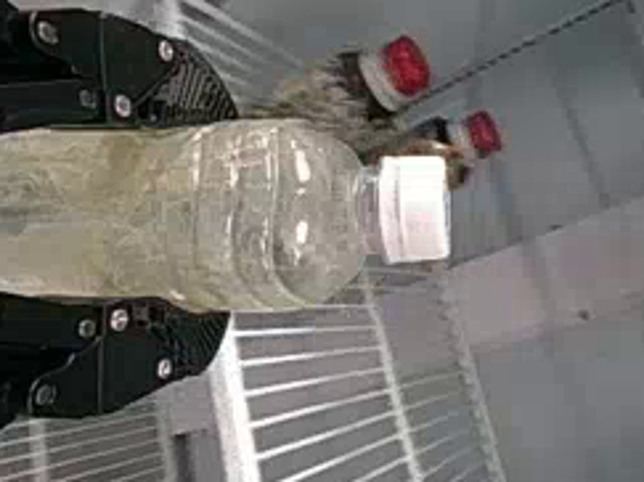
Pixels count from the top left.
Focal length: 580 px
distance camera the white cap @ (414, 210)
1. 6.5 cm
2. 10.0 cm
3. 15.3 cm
3. 15.3 cm
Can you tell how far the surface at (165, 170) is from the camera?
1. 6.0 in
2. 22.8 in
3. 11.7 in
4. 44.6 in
1. 6.0 in
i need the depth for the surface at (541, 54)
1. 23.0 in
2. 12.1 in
1. 23.0 in
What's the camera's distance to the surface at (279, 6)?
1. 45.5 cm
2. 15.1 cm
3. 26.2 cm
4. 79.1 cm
1. 45.5 cm
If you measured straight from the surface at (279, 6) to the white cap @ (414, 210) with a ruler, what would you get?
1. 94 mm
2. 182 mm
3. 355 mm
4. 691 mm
3. 355 mm
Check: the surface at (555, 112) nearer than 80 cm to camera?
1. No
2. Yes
2. Yes
